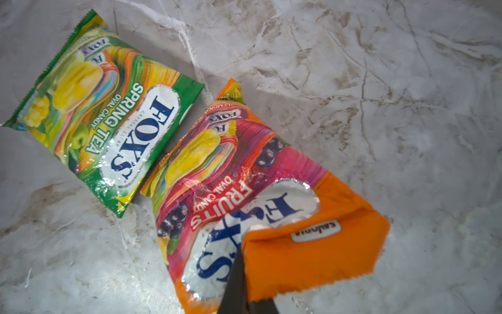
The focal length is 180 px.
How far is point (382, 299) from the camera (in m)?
0.153
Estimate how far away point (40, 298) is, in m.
0.170
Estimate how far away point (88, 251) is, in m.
0.173
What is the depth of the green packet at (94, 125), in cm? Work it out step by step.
Real size ≈ 11.9 cm
Edge pixels: (65, 165), (147, 56)
Size in pixels = √((147 - 65)² + (165 - 56)²) = 136 px
Distance = focal length × real size / size in pixels = 180 × 11.9 / 136 = 15.8 cm
